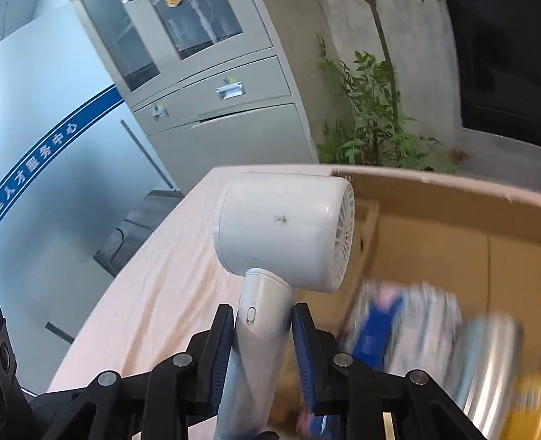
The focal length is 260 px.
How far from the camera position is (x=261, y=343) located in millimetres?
107

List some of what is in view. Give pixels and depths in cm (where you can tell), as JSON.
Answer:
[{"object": "cardboard box", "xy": [534, 238]}, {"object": "white hair dryer", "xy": [284, 234], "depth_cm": 10.9}]

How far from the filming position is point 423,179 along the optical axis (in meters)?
0.330

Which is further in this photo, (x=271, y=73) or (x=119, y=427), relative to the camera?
(x=271, y=73)

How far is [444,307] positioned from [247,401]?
8.76 inches

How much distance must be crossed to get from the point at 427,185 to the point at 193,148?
0.933 metres

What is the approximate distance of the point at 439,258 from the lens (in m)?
0.305

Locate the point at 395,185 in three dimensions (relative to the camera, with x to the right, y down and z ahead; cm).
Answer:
(19.2, -5.6, 36.4)

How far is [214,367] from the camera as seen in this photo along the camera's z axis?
7.6 centimetres

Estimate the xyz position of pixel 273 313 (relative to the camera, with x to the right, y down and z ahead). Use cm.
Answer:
(0.1, 4.2, 11.0)

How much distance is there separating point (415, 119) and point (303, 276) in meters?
0.984

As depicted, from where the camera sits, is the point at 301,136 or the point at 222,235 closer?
the point at 222,235

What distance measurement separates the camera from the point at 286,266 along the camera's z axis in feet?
0.367

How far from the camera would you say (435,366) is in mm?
173

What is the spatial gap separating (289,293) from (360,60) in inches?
37.13

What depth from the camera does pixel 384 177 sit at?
0.366 meters

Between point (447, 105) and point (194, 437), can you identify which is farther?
point (447, 105)

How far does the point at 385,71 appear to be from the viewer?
736mm
